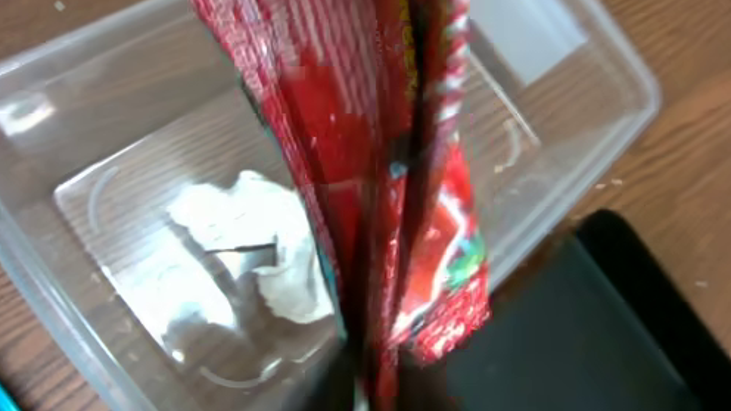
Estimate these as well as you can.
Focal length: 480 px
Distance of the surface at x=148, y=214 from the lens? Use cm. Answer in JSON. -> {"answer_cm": 26.9}
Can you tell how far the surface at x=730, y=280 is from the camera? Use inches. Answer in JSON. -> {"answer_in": 15.7}
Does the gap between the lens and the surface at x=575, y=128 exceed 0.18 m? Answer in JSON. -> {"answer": true}
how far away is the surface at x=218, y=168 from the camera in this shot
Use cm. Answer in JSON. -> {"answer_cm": 28.7}
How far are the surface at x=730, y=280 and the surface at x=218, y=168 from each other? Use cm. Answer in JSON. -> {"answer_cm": 42.2}
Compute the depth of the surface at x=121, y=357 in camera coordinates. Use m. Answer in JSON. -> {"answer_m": 0.251}
